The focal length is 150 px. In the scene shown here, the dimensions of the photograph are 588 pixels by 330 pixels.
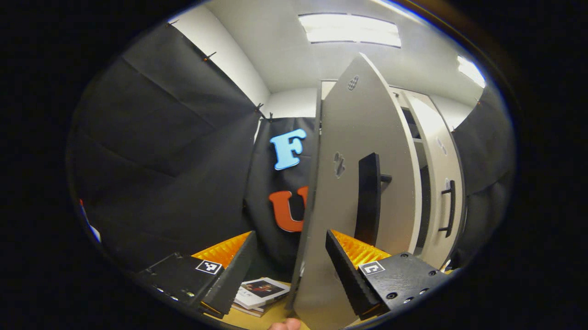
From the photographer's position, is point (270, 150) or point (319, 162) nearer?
point (319, 162)

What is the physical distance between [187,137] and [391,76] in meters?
2.521

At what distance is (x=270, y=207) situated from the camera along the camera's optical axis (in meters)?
0.976

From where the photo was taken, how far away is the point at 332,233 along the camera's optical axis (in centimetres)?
13.4

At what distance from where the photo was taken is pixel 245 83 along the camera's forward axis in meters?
1.484

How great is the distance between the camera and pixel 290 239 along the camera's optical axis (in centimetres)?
91.5

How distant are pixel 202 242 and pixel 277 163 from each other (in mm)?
793

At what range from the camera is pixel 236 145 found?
966 millimetres

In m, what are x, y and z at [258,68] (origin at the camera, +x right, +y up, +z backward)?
(-0.499, 1.602, -1.615)

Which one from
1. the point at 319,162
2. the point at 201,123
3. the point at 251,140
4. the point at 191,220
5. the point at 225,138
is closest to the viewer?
the point at 319,162

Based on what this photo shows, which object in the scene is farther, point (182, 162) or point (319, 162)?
point (182, 162)

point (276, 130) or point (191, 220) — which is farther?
point (276, 130)

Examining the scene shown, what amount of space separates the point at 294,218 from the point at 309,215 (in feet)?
2.097

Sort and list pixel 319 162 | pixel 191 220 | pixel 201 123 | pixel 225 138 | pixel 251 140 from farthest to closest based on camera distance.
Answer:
pixel 251 140, pixel 225 138, pixel 201 123, pixel 191 220, pixel 319 162

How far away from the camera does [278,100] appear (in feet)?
6.559

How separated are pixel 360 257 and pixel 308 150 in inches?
40.34

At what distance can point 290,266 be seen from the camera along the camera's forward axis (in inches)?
34.23

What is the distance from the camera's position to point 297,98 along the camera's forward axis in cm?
190.4

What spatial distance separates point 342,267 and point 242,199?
0.995 m

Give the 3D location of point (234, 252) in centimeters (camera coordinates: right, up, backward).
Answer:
(-4.7, -7.7, -9.2)

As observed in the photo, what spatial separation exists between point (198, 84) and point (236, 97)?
0.354 meters

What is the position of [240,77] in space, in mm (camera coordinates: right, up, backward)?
(-635, 1224, -1359)

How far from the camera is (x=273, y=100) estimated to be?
2.028 meters
